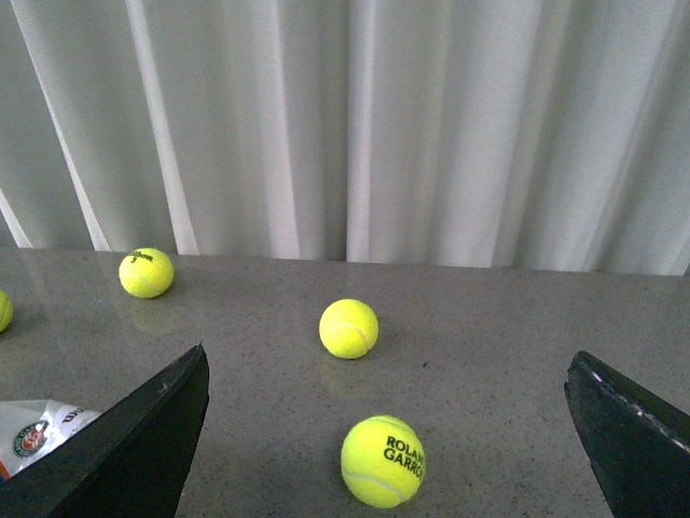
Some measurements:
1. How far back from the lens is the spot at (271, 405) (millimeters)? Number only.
440
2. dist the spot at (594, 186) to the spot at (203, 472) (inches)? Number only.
23.9
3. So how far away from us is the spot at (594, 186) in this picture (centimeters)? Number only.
60.6
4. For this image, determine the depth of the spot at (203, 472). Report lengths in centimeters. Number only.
37.4
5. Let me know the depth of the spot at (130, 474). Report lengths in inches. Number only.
2.8
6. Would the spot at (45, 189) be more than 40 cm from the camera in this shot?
yes
